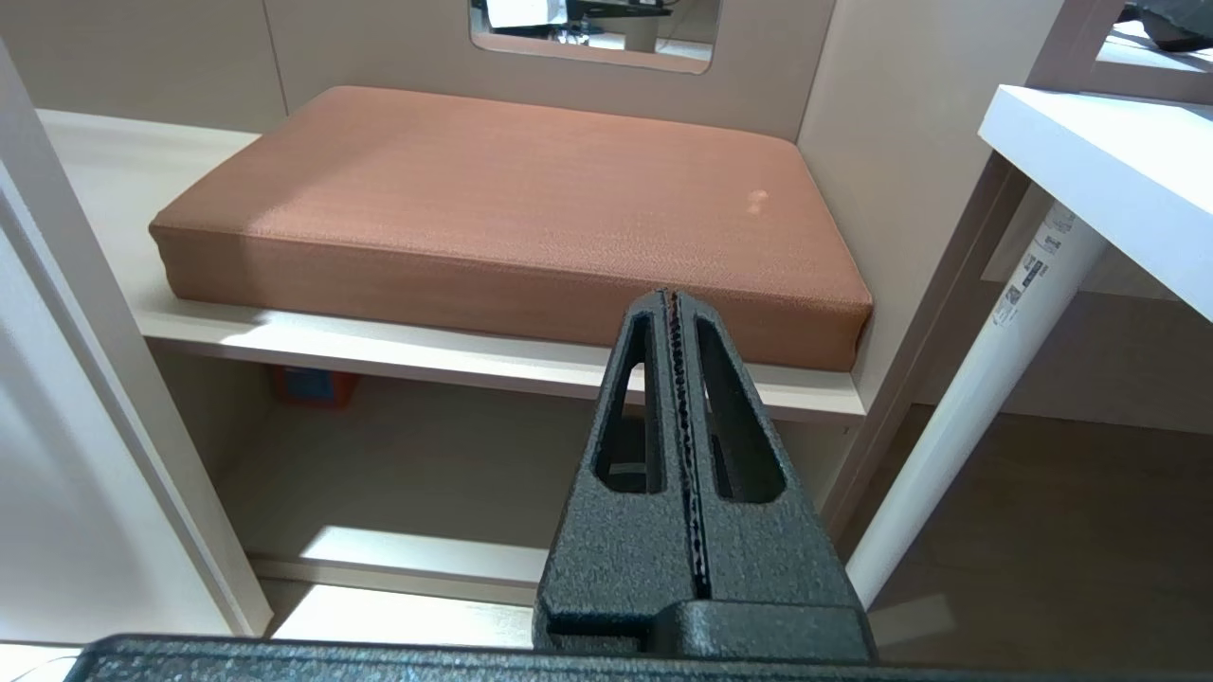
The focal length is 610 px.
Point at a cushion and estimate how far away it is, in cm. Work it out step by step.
Position in the image: (511, 204)
Opposite edges: (194, 184), (851, 257)
Span in pixels = √((851 - 194)² + (257 - 184)²) = 661 px
True span ≈ 64.9 cm
Depth = focal length · true span / span in pixels = 610 · 64.9 / 661 = 59.9 cm
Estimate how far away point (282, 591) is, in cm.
75.8
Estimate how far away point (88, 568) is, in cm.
59.7
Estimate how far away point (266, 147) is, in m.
0.656
